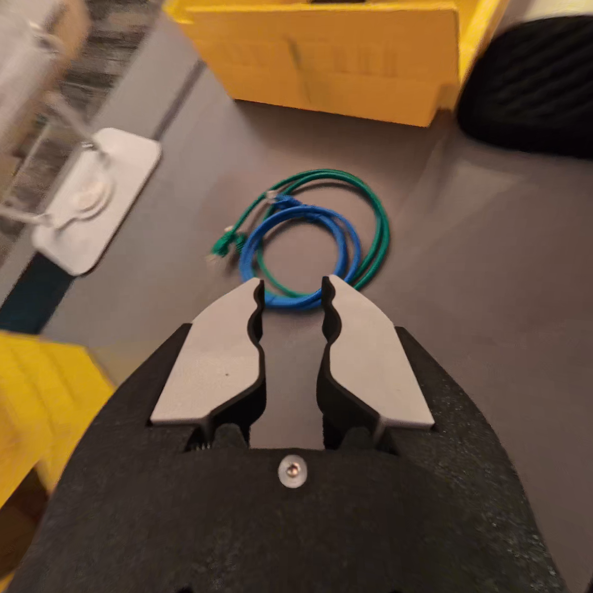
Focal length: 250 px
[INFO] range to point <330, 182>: 0.275 m
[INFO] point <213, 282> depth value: 0.289 m
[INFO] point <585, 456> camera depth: 0.170 m
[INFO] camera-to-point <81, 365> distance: 0.289 m
